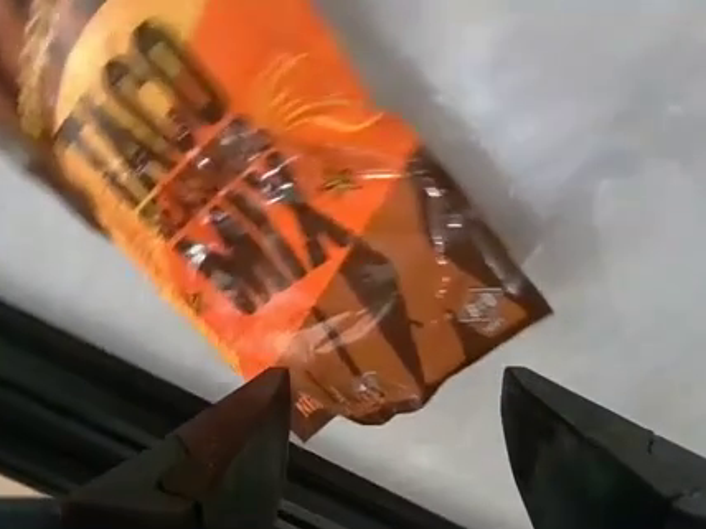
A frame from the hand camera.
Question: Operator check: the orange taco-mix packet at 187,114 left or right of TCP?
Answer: left

